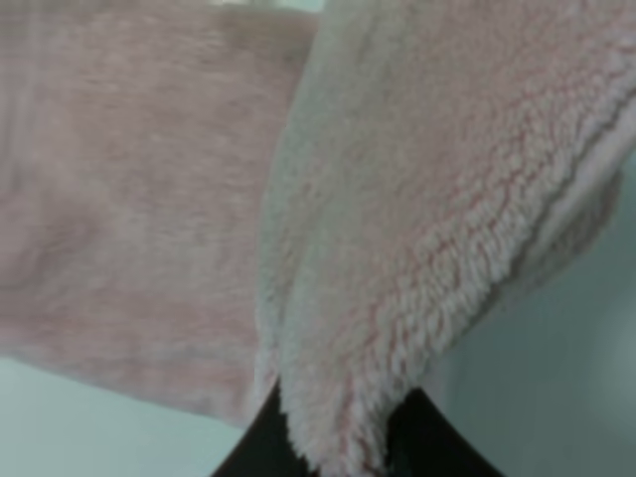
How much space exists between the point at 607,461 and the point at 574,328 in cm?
6.2

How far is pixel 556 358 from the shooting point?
0.266m

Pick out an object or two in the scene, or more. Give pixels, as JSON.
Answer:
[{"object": "towel", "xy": [427, 229]}]

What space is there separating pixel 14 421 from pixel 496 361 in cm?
21.5

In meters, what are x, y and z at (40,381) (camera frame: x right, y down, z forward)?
(-0.122, 0.061, 0.267)

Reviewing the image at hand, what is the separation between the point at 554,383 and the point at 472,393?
35mm

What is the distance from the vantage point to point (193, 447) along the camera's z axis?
0.887ft

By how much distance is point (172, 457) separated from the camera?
0.891ft

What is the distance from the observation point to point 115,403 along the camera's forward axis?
0.268 meters

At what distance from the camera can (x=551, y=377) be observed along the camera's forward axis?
10.49 inches

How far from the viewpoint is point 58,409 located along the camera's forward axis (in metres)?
0.270

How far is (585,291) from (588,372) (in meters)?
0.035

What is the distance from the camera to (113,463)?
0.893 ft

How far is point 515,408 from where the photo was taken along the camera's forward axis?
0.880 feet

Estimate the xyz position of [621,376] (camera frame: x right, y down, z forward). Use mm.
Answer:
(131, 59, 267)
